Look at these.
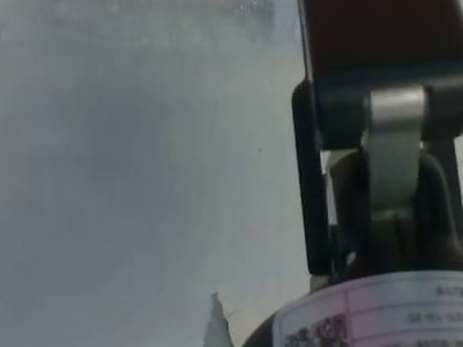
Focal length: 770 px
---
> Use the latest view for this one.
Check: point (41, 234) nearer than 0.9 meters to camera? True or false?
True
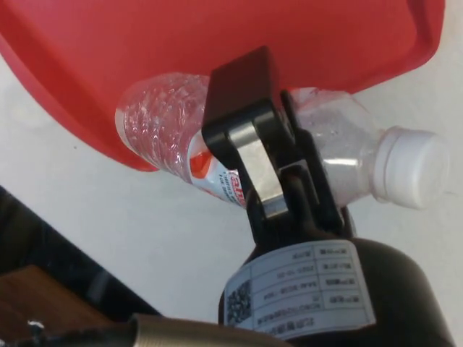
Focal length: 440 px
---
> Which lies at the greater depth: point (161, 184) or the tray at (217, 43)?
Point (161, 184), it's more distant.
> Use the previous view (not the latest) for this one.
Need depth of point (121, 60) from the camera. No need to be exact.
Roughly 0.39 meters.
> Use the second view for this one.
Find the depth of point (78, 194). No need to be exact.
0.61 meters from the camera.
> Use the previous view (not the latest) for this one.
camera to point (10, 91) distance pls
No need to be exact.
Its depth is about 0.40 meters.
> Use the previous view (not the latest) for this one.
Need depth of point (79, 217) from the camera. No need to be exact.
Roughly 0.45 meters from the viewpoint.
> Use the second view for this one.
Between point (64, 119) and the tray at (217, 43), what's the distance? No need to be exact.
About 0.19 meters apart.
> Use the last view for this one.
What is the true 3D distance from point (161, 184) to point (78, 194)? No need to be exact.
Best guess: 0.13 meters.
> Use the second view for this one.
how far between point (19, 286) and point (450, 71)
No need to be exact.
It comes to 0.87 meters.
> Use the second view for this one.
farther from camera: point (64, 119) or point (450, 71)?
Point (64, 119), it's more distant.
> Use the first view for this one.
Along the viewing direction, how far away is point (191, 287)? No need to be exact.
It's about 0.50 meters away.
